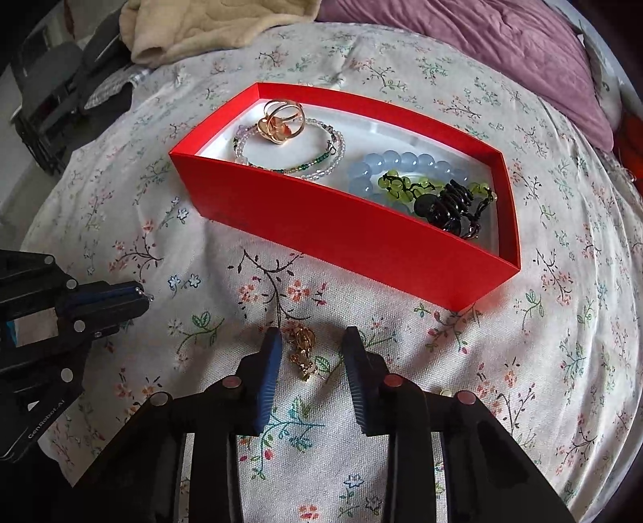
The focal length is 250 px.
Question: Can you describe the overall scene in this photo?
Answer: A red box with a white interior holds bracelets and other jewelry on a pale floral cloth. Black gripper jaws reach in from the bottom toward a small gold-coloured piece on the fabric. Folded beige and purple textiles lie at the far side, and another dark robotic gripper is at the left.

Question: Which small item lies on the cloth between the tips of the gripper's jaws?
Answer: A gold-coloured piece of jewelry

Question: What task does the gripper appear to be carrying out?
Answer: It seems to be picking up a piece of jewelry, probably to put it in the box.

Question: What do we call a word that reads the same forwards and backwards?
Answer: A palindrome

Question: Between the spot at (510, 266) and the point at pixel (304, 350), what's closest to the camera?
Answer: spot at (510, 266)

